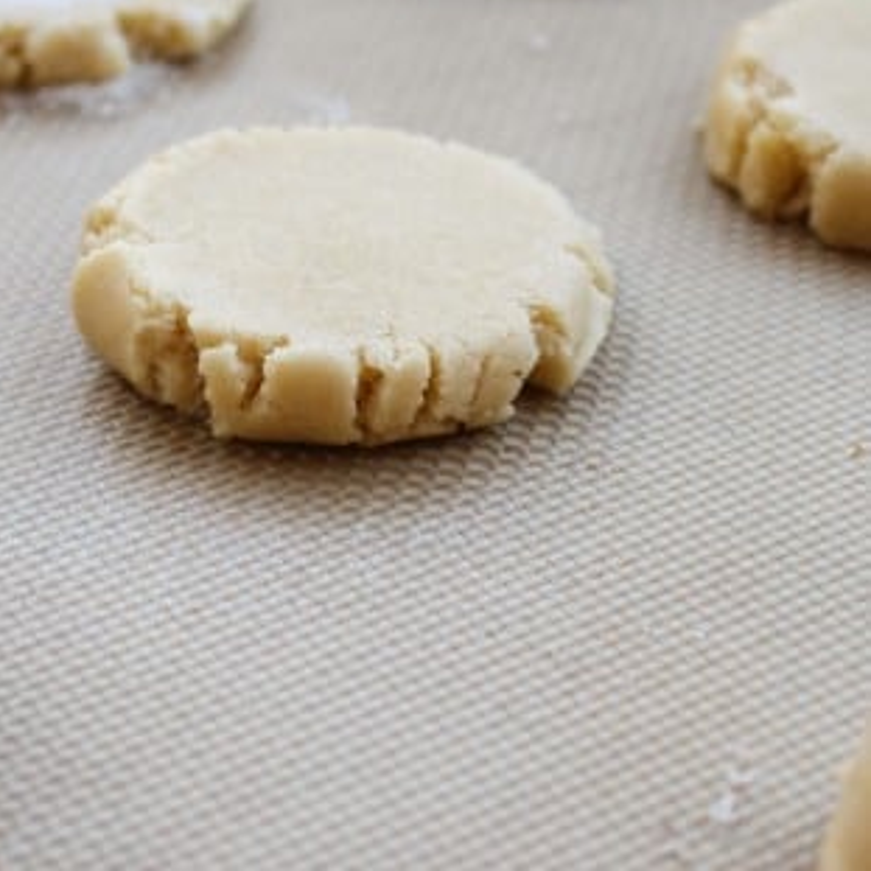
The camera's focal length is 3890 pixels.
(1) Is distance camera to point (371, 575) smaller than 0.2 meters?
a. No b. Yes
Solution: a
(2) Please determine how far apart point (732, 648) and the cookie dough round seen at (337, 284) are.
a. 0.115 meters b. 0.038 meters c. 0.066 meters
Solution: c
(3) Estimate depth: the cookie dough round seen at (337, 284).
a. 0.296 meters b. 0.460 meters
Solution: b
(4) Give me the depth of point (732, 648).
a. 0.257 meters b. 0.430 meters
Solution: b
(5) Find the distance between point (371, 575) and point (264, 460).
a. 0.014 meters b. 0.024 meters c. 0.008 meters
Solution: b
